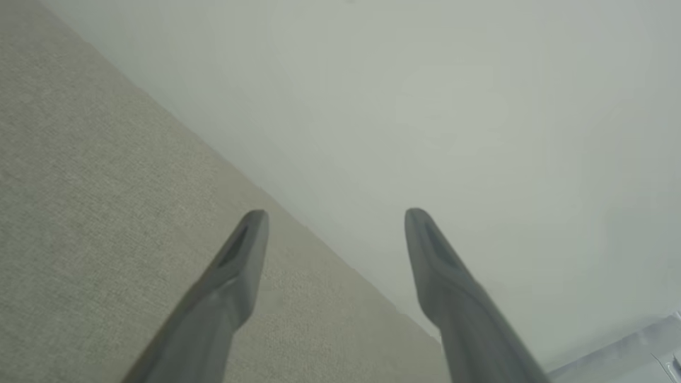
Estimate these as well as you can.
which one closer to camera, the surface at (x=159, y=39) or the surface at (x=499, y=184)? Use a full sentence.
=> Between the surface at (x=159, y=39) and the surface at (x=499, y=184), the one more in the foreground is the surface at (x=159, y=39).
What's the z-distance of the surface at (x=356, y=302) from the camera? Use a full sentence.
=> From the lens, the surface at (x=356, y=302) is about 0.469m away.
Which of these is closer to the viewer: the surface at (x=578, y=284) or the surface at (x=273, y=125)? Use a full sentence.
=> Of the two, the surface at (x=578, y=284) and the surface at (x=273, y=125), the one nearest the camera is the surface at (x=273, y=125).
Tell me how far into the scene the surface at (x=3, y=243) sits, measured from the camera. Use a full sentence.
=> Relative to the camera, the surface at (x=3, y=243) sits at a depth of 0.181m.
